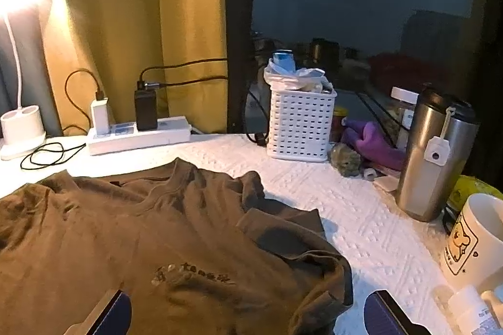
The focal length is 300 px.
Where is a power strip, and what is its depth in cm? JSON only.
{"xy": [173, 129], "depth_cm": 49.9}
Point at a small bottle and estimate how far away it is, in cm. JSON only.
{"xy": [475, 319], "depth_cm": 19.6}
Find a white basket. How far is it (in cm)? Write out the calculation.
Location: (300, 115)
Opposite edges: (269, 122), (330, 126)
Size in the image = sqrt((330 - 269)^2 + (126 - 122)^2) = 61 px
True size: about 9.4 cm
Distance from the camera = focal length * true size / size in the image = 300 * 9.4 / 61 = 46.2 cm
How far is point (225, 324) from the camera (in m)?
0.225
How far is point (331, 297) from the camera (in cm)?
21.3
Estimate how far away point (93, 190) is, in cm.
36.7
